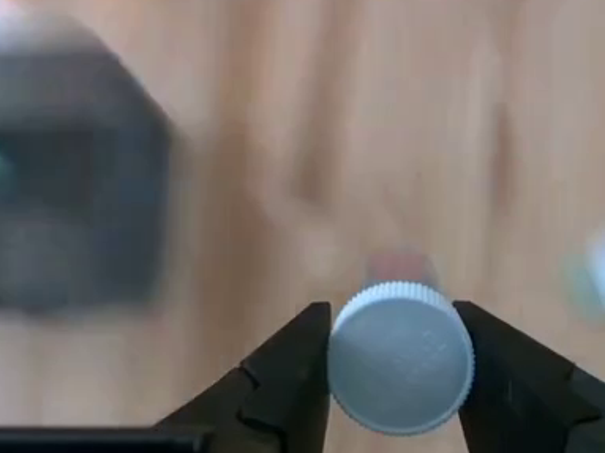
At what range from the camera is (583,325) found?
26.6 centimetres

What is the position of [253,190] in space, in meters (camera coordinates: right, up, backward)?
(-0.030, 0.022, -0.323)

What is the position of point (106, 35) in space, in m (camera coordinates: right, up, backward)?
(-0.134, 0.132, -0.368)

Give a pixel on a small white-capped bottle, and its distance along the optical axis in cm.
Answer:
(403, 357), 8.8 cm

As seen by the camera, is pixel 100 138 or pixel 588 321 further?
pixel 100 138

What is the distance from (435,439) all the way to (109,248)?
0.749 ft

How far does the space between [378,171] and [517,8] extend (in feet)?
0.443

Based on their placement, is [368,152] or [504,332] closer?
[504,332]

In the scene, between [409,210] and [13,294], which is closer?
[409,210]

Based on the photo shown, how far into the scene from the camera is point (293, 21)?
340mm

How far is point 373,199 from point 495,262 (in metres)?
0.080

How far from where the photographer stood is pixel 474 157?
29.7 cm

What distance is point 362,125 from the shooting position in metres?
0.316

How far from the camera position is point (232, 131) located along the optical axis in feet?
1.094

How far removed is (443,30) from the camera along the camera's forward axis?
31.7 cm

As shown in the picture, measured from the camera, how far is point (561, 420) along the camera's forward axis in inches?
2.28

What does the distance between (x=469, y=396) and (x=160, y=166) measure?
28.7cm

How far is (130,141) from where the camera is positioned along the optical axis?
13.61 inches
